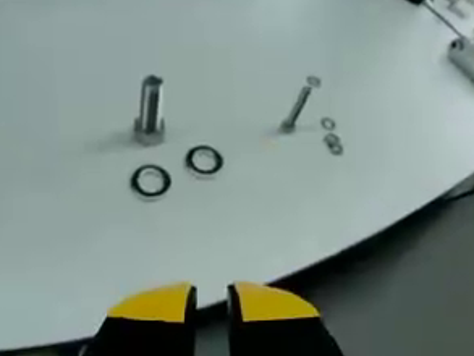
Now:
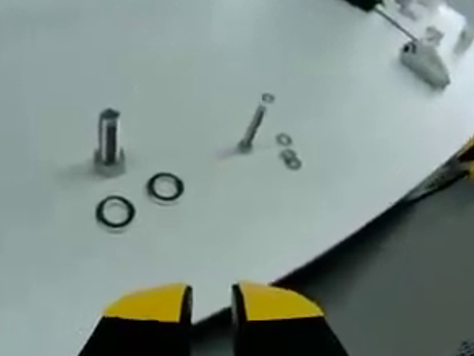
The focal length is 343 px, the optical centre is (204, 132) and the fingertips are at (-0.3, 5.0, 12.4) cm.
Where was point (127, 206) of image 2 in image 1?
[163, 175]
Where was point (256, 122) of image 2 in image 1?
[300, 103]
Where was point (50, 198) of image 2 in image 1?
[84, 165]
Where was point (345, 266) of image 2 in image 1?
[382, 257]
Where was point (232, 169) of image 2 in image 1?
[273, 148]
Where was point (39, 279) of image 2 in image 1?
[67, 244]
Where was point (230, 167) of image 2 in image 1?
[272, 146]
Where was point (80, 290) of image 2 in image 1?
[107, 258]
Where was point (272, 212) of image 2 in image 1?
[310, 196]
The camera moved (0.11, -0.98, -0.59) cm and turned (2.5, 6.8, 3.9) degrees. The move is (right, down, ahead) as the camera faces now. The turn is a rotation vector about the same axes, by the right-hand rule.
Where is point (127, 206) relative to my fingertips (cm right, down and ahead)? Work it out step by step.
Match in image 1: (163, 175)
Lens distortion: small
With the camera's turn undone = (163, 175) rotated by (-2.5, -6.8, -3.9) degrees = (124, 196)
Parallax in y = 196 - 206 = -10 px
Pixels from centre = 196 - 132 = 64 px
Depth = (focal length * move down - pixels from centre * move ahead) / parallax = (343 * (-0.98) - 64 * (-0.59)) / (-10) = (-336.14 - (-37.76)) / (-10) = -298.38 / (-10) = 29.8 cm
Right of the camera ~ -6.9 cm
Down from the camera ~ 6.6 cm
From the fingertips = (right, down, depth) - fingertips = (-6.9, 6.6, 29.8) - (-0.3, 5.0, 12.4) = (-6.6, 1.6, 17.4) cm
Between the fingers? no
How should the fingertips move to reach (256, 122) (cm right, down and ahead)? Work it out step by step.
Match in image 1: (300, 103)
Lens distortion: small
With the camera's turn undone = (300, 103) rotated by (-2.5, -6.8, -3.9) degrees = (256, 114)
Parallax in y = 114 - 122 = -8 px, too small to triangulate
Depth ~ 35.6 cm
Right of the camera = (x - centre x) * depth / focal length = (256 - 204) * 35.6 / 343 = 5.4 cm
Down from the camera = (y - centre y) * depth / focal length = (122 - 132) * 35.6 / 343 = -1.0 cm
From the fingertips = (right, down, depth) - fingertips = (5.4, -1.0, 35.6) - (-0.3, 5.0, 12.4) = (5.7, -6.0, 23.2) cm
Between the fingers? no
